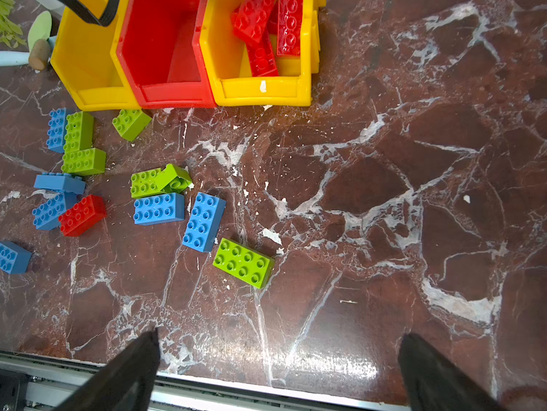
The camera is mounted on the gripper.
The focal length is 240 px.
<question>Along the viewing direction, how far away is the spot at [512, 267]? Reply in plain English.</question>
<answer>The depth of the spot at [512, 267] is 0.219 meters.</answer>
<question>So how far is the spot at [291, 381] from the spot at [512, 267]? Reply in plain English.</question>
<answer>A straight line from the spot at [291, 381] to the spot at [512, 267] would be 0.235 meters long.</answer>
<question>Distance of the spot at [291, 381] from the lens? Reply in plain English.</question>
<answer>The spot at [291, 381] has a depth from the camera of 0.258 meters.</answer>
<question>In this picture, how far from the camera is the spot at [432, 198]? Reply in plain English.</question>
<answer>The depth of the spot at [432, 198] is 0.247 meters.</answer>
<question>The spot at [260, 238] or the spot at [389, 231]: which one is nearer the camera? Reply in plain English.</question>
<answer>Of the spot at [260, 238] and the spot at [389, 231], the lower depth value goes to the spot at [389, 231].</answer>
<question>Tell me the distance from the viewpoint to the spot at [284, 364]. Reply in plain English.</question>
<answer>The spot at [284, 364] sits 0.263 meters from the camera.</answer>
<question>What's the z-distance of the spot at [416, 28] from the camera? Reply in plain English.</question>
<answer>The image puts the spot at [416, 28] at a depth of 0.279 meters.</answer>
